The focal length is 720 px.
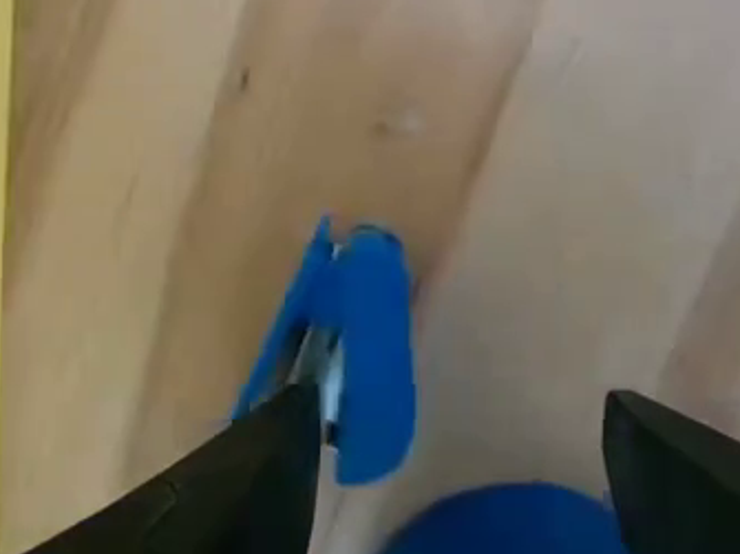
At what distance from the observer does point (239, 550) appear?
0.232 ft

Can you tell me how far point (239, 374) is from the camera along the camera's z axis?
0.128 metres

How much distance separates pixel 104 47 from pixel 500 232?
71 mm

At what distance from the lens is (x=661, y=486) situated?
0.276ft

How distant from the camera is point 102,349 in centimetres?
12.6

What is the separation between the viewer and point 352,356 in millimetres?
116

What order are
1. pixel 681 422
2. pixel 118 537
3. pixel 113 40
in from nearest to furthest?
pixel 118 537, pixel 681 422, pixel 113 40

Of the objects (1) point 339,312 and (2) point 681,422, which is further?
(1) point 339,312

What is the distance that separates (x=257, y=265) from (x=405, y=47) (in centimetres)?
4.4

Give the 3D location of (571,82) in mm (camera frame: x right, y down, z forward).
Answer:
(33, -32, 118)

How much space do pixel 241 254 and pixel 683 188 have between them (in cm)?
7.7

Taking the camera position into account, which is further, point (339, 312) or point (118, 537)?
point (339, 312)

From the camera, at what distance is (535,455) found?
0.443ft

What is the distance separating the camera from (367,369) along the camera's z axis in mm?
116

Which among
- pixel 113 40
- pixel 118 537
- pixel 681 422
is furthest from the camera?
pixel 113 40

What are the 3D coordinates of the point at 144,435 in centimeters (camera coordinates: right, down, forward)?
(-4.1, 2.9, 13.0)

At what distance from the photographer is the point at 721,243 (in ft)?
0.413

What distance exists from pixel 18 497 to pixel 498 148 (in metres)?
0.107

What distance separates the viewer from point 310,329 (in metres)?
0.119

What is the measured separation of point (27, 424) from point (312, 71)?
0.262ft

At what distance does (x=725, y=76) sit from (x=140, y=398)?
11.5 centimetres

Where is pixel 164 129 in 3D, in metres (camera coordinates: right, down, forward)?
(-0.033, -0.024, 0.117)
